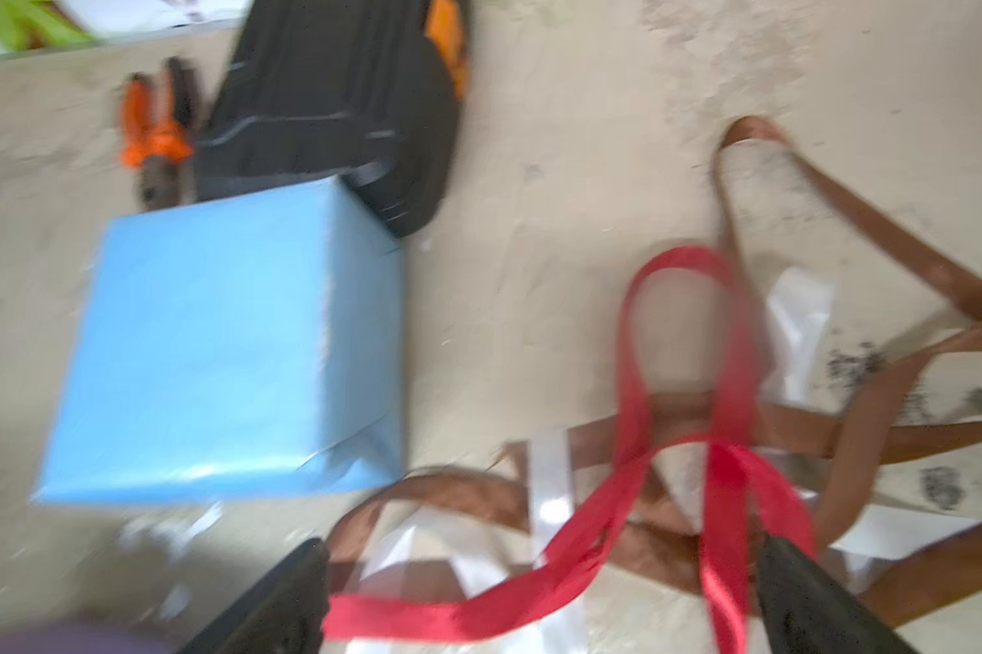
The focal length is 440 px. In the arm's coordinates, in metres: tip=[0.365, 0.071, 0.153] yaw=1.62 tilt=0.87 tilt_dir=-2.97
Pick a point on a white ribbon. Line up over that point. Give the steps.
White ribbon: pixel (552, 485)
Going straight down, the gripper lands at: (581, 533)
Gap right in the picture ~ -0.016 m
Gap up in the picture ~ 0.021 m
Picture right, in the arm's axes = (cos(yaw), sin(yaw)) = (cos(1.62), sin(1.62)) = (-0.049, 0.999)
Picture up, in the arm's axes = (-sin(yaw), cos(yaw)) = (-0.999, -0.049)
Move = gap right * picture right + gap up * picture up = -0.016 * (-0.049, 0.999) + 0.021 * (-0.999, -0.049) = (-0.020, -0.017) m
Target = tip + move = (0.365, 0.071) + (-0.020, -0.017) = (0.345, 0.054) m
Length of the move = sqrt((-0.020)**2 + (-0.017)**2) = 0.026 m
Lined up before the move (within 0.02 m)? 0.026 >= 0.02, so no
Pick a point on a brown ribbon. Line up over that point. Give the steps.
Brown ribbon: pixel (933, 434)
Going straight down, the gripper lands at: (581, 533)
Gap right in the picture ~ 0.172 m
Gap up in the picture ~ 0.043 m
Picture right, in the arm's axes = (cos(yaw), sin(yaw)) = (cos(1.62), sin(1.62)) = (-0.049, 0.999)
Picture up, in the arm's axes = (-sin(yaw), cos(yaw)) = (-0.999, -0.049)
Move = gap right * picture right + gap up * picture up = 0.172 * (-0.049, 0.999) + 0.043 * (-0.999, -0.049) = (-0.051, 0.170) m
Target = tip + move = (0.365, 0.071) + (-0.051, 0.170) = (0.314, 0.241) m
Length of the move = sqrt((-0.051)**2 + 0.170**2) = 0.177 m
Lined up before the move (within 0.02 m)? 0.177 >= 0.02, so no
